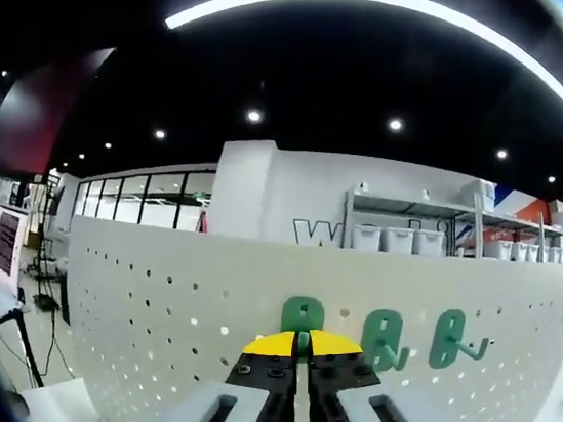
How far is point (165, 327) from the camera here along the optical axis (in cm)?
13.7

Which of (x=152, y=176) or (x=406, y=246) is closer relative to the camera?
(x=406, y=246)

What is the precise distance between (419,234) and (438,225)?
88.7 centimetres

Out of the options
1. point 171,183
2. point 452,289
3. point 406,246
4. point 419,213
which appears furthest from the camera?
point 171,183

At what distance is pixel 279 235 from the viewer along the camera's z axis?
2633 mm

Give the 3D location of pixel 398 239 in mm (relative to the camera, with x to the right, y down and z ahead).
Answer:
(1088, 250, 1805)

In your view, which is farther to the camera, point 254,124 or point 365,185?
point 254,124

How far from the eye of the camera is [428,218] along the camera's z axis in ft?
7.561

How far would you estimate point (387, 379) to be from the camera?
0.096 m

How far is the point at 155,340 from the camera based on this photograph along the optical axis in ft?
0.449

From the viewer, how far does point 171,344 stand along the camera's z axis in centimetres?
13.3

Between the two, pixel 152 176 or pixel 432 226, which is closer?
pixel 432 226

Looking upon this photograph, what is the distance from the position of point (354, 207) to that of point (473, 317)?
2365 mm

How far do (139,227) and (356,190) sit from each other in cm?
198.8

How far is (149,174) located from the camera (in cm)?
395.6

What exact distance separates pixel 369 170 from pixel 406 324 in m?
2.815

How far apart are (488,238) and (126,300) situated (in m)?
3.418

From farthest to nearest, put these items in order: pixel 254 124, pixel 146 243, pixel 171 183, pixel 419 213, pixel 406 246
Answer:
pixel 171 183, pixel 254 124, pixel 419 213, pixel 406 246, pixel 146 243

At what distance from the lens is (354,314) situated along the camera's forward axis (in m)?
0.113

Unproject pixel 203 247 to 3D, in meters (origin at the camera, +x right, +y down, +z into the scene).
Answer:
(-0.055, 0.024, 0.144)

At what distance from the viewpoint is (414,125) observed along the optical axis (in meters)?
2.253

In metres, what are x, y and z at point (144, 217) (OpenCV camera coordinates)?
(-2.751, 0.067, 3.705)

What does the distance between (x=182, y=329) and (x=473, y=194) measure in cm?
295.5
